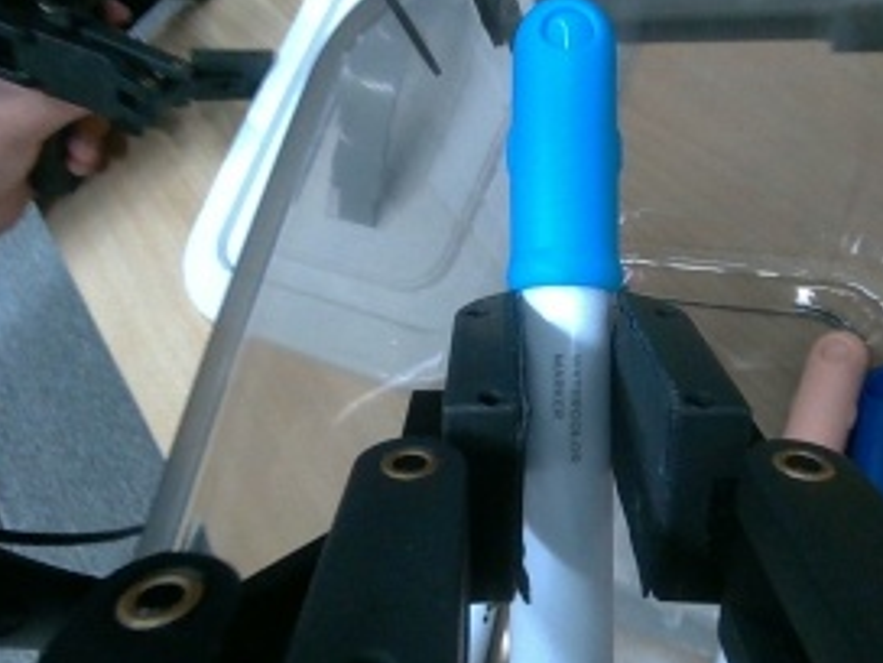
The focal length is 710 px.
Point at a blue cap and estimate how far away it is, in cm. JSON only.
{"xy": [563, 180], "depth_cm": 10.6}
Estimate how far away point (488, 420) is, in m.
0.077
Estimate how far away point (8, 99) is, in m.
0.320
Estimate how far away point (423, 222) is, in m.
0.292
